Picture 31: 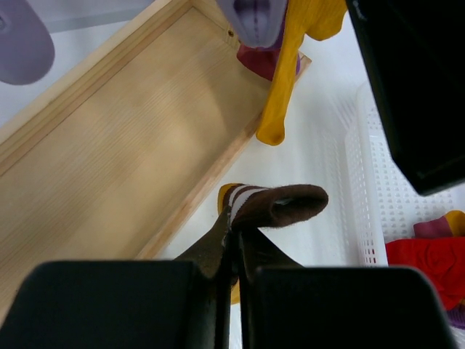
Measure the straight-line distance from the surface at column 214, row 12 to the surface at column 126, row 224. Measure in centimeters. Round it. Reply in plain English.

Between the surface at column 214, row 12 and the surface at column 126, row 224, the distance is 35 centimetres.

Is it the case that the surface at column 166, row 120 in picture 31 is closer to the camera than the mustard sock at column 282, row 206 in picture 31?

No.

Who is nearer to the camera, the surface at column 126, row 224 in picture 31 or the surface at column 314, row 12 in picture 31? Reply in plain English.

Between the surface at column 126, row 224 in picture 31 and the surface at column 314, row 12 in picture 31, the one that comes first in depth is the surface at column 314, row 12 in picture 31.

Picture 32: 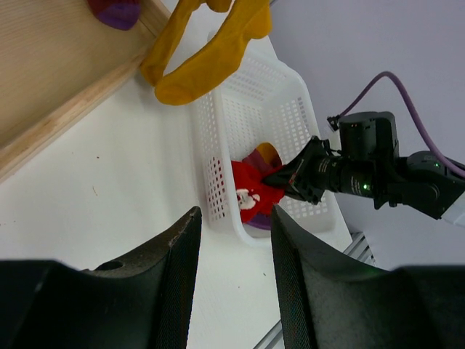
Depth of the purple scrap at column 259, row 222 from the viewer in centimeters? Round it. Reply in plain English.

From the viewpoint of this photo, the purple scrap at column 259, row 222 is 47 centimetres away.

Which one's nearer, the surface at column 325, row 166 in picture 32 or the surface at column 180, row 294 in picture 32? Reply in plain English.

Of the surface at column 325, row 166 in picture 32 and the surface at column 180, row 294 in picture 32, the one in front from the camera's view is the surface at column 180, row 294 in picture 32.

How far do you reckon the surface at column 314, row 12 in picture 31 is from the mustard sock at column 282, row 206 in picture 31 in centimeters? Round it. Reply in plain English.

The vector from the surface at column 314, row 12 in picture 31 to the mustard sock at column 282, row 206 in picture 31 has a length of 21 centimetres.

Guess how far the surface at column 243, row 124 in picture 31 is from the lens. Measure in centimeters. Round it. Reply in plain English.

The surface at column 243, row 124 in picture 31 has a depth from the camera of 43 centimetres.

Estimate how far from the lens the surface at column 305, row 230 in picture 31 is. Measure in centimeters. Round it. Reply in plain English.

From where the picture was taken, the surface at column 305, row 230 in picture 31 is about 41 centimetres away.

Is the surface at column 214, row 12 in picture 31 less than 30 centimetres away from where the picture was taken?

No.

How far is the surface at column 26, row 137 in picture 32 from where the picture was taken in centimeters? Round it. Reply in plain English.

The depth of the surface at column 26, row 137 in picture 32 is 28 centimetres.

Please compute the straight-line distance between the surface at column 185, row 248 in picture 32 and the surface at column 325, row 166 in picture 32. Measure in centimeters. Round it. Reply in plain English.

A string stretched from the surface at column 185, row 248 in picture 32 to the surface at column 325, row 166 in picture 32 would measure 38 centimetres.

